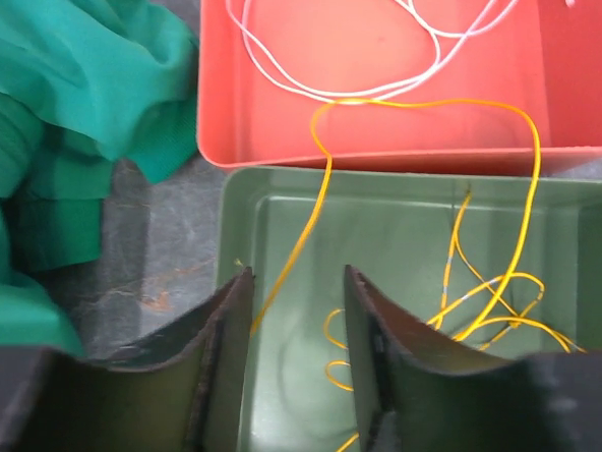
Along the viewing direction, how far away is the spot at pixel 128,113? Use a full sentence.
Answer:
The depth at the spot at pixel 128,113 is 19.2 cm.
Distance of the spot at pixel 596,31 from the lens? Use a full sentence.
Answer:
The spot at pixel 596,31 appears at a camera distance of 18.8 cm.
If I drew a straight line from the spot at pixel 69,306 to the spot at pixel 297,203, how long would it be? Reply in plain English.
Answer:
Straight-line distance, the spot at pixel 69,306 to the spot at pixel 297,203: 16.3 cm.
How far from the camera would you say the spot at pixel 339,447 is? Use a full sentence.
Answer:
The spot at pixel 339,447 appears at a camera distance of 23.0 cm.
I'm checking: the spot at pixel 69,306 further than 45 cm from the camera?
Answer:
Nope
